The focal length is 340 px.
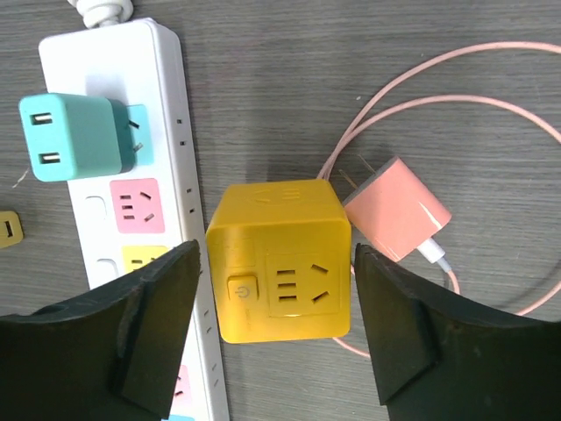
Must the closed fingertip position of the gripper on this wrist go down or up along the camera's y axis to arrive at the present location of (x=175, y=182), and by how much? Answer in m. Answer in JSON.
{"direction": "up", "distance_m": 0.034}

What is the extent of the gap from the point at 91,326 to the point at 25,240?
26.4 cm

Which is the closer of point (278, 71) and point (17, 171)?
point (278, 71)

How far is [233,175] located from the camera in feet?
0.727

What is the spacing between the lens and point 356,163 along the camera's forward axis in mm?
203

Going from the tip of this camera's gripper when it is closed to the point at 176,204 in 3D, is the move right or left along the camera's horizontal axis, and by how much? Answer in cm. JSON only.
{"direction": "left", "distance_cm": 5.9}

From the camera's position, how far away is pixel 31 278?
0.280 metres

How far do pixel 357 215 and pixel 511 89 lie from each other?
0.341 feet

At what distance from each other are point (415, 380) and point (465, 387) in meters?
0.020

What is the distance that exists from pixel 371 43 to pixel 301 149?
0.228 feet

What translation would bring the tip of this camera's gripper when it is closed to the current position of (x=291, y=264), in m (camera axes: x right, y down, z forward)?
(0.006, 0.003, -0.017)

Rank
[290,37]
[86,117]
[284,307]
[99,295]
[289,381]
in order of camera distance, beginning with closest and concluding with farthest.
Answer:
[99,295] < [284,307] < [86,117] < [290,37] < [289,381]

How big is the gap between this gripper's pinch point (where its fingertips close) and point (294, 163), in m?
0.078

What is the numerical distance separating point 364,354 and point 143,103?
20.9 centimetres

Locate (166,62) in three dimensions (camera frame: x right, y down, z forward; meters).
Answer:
(-0.064, -0.082, 0.189)

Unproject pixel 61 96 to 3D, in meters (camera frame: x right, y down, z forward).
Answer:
(-0.100, -0.051, 0.154)

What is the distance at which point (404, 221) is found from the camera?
0.587 feet

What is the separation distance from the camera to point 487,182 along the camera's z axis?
190 mm

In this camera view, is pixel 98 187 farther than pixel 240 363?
No

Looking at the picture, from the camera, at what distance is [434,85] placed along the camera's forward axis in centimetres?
18.5

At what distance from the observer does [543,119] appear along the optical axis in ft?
0.583

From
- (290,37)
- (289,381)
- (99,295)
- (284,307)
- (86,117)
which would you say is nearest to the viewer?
(99,295)

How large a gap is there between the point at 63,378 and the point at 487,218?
20.7cm

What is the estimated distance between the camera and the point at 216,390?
243mm

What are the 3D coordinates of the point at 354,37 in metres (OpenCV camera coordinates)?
(0.040, -0.095, 0.188)

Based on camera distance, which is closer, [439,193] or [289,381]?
[439,193]

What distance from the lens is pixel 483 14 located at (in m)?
0.173
